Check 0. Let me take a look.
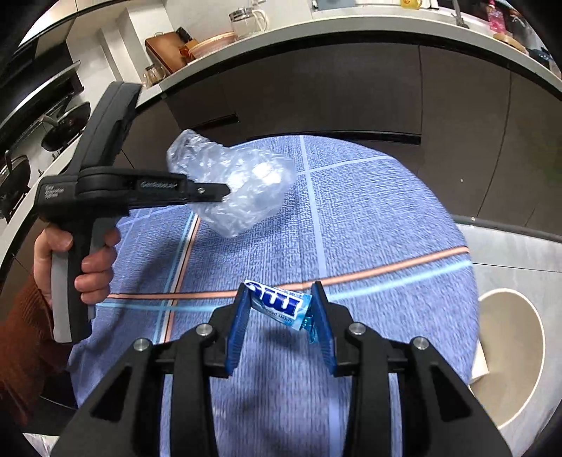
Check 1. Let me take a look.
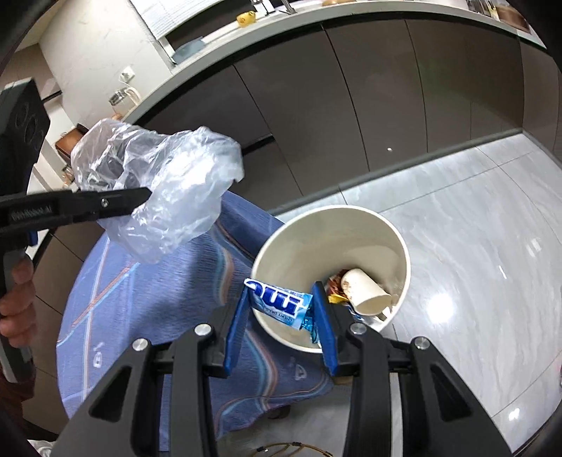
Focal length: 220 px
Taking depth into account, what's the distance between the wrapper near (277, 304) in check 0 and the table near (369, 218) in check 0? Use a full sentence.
distance from the wrapper near (277, 304) in check 0 to the table near (369, 218) in check 0 is roughly 127 mm
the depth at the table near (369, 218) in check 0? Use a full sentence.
Seen from the camera, the table near (369, 218) in check 0 lies at a depth of 193 mm.
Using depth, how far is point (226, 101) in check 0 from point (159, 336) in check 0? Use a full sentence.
Between point (226, 101) in check 0 and point (159, 336) in check 0, the distance is 827 mm.
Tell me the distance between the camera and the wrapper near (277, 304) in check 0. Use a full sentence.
The wrapper near (277, 304) in check 0 lies at roughly 115 mm from the camera.
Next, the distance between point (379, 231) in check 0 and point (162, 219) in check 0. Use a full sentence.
A string stretched from point (379, 231) in check 0 to point (162, 219) in check 0 would measure 298 mm.
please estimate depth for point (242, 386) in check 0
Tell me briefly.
The depth of point (242, 386) in check 0 is 128 mm.
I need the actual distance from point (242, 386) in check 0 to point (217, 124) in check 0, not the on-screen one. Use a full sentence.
Going straight from point (242, 386) in check 0 to point (217, 124) in check 0 covers 935 mm.
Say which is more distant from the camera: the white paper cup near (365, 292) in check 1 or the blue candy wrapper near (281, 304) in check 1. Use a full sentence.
Of the two, the white paper cup near (365, 292) in check 1 and the blue candy wrapper near (281, 304) in check 1, the farther is the white paper cup.
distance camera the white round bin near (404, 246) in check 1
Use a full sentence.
The white round bin near (404, 246) in check 1 is at a depth of 209 mm.
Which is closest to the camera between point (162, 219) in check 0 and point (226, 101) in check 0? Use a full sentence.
Between point (162, 219) in check 0 and point (226, 101) in check 0, the one that comes first in depth is point (162, 219) in check 0.
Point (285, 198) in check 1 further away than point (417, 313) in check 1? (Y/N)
Y.
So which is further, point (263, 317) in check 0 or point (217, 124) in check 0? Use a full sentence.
Comparing how far point (263, 317) in check 0 and point (217, 124) in check 0 are from the camera, the farther is point (217, 124) in check 0.
